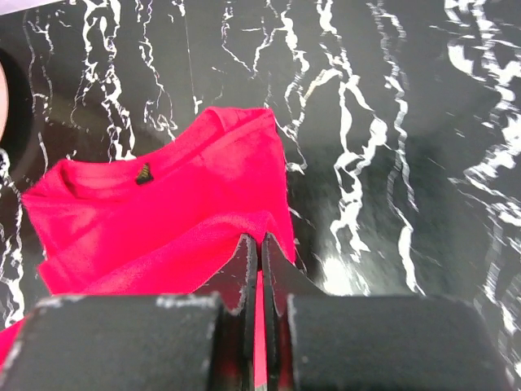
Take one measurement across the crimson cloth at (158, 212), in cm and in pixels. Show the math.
Physical size ~ 21.5 cm
Edges: (43, 246), (285, 175)
Size in the image = sqrt((285 - 43)**2 + (246 - 175)**2) = 252 px
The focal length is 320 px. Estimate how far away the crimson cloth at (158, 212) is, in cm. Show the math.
Depth = focal length * physical size / size in the image = 320 * 21.5 / 252 = 27.3 cm
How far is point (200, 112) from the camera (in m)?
0.285
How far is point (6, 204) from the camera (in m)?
0.305
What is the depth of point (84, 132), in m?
0.299
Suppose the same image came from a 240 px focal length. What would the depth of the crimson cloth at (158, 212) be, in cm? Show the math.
Depth = focal length * physical size / size in the image = 240 * 21.5 / 252 = 20.5 cm
